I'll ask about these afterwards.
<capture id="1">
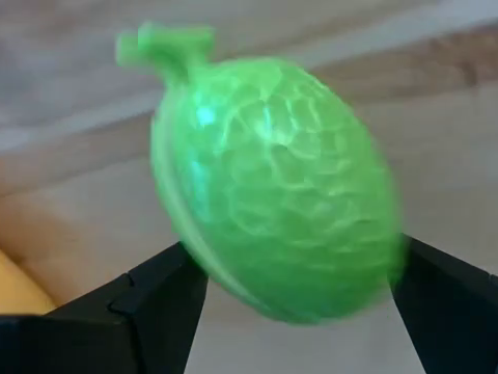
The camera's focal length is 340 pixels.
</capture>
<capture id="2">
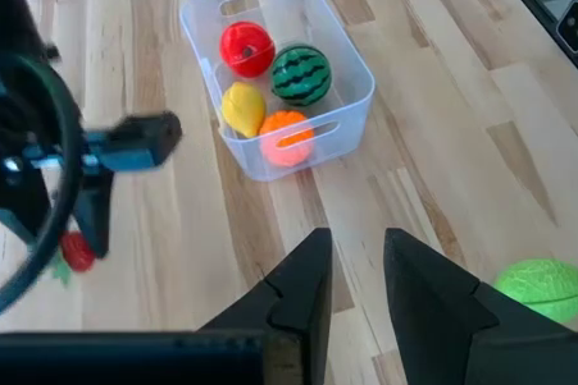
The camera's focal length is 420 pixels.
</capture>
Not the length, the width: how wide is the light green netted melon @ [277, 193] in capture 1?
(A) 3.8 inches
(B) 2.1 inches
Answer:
B
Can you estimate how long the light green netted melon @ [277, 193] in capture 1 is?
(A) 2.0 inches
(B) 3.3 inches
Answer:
B
